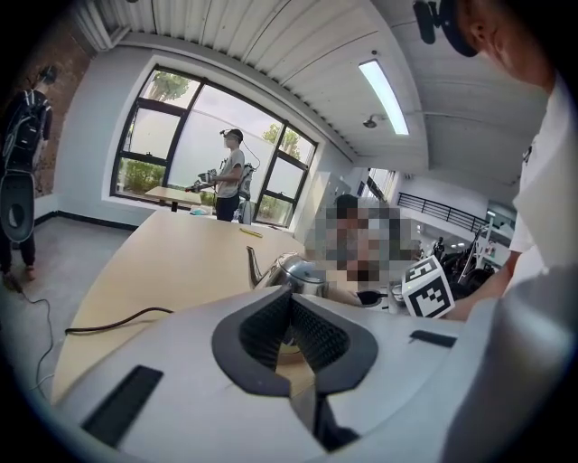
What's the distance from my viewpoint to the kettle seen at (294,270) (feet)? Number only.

0.7

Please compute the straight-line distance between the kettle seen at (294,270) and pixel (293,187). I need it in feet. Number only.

9.6

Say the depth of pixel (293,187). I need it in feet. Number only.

9.8

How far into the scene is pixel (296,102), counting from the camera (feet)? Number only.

6.1

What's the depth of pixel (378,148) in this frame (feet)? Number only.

8.1

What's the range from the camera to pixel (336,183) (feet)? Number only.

8.7

